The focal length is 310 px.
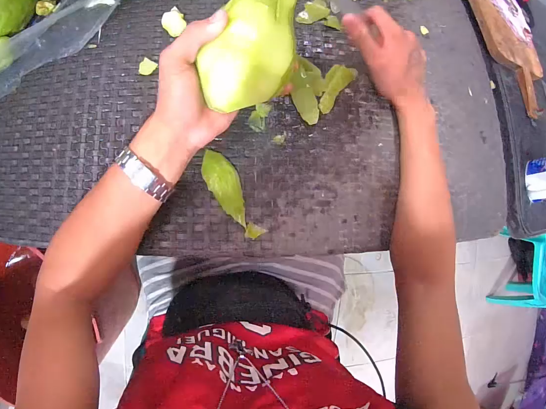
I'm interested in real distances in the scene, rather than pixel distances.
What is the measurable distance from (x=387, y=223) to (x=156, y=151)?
0.986ft

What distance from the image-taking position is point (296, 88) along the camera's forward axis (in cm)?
36.8

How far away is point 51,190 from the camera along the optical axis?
0.994ft

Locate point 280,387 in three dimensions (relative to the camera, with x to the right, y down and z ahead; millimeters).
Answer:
(16, 169, 248)

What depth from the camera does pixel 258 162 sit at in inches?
14.12

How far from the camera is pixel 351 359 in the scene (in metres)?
1.080

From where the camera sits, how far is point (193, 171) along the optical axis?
34.3 centimetres

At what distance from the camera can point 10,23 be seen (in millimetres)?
243

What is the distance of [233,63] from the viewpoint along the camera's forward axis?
0.218 metres

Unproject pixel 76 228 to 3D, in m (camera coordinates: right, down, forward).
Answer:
(-0.188, 0.026, 0.250)

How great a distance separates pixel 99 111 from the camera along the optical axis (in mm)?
325

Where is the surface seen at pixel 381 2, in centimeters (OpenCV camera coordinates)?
(20.5, -32.4, 40.6)

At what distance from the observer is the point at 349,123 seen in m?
0.389
